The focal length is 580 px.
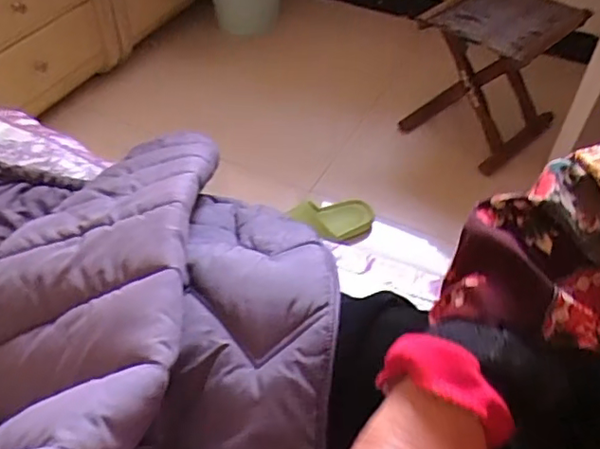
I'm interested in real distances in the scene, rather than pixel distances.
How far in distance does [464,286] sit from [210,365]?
17.1 centimetres

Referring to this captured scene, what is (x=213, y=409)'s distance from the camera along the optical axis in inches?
14.73

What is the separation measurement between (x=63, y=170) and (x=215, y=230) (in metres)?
0.270

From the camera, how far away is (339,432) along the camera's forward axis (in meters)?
0.409

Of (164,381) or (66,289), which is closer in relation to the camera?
(164,381)

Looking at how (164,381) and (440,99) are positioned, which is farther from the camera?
(440,99)

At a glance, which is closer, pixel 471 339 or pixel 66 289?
pixel 471 339

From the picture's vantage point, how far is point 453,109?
4.370ft

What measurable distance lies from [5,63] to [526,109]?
46.25 inches

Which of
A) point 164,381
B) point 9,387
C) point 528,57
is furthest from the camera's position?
point 528,57

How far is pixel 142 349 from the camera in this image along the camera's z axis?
34.2 cm

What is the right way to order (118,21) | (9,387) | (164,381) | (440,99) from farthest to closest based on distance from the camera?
(440,99)
(118,21)
(9,387)
(164,381)

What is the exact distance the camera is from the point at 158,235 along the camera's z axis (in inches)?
15.66

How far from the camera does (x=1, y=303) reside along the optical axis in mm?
421

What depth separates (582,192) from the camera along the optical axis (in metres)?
0.337

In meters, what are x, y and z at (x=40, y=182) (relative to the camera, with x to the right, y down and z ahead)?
(-0.279, -0.045, 0.627)

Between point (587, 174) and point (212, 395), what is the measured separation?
0.266m

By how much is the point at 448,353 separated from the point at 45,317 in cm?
27.2

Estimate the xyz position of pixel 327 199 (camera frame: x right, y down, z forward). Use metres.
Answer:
(0.058, -0.053, 1.228)

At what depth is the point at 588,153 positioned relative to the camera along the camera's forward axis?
13.75 inches

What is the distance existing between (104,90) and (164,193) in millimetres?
1226

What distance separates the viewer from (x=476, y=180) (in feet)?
4.402

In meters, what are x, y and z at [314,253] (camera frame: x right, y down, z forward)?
(0.012, 0.023, 0.473)
